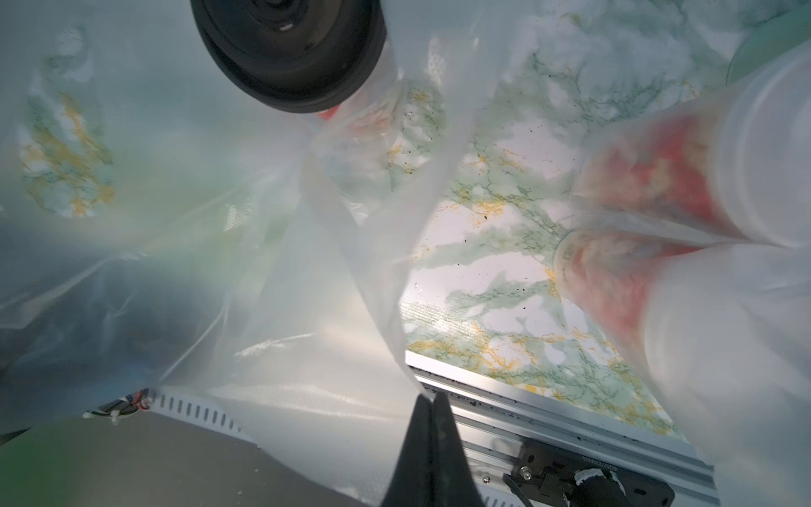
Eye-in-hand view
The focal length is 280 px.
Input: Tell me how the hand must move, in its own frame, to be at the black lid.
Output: left: 6 centimeters / up: 10 centimeters / forward: 8 centimeters
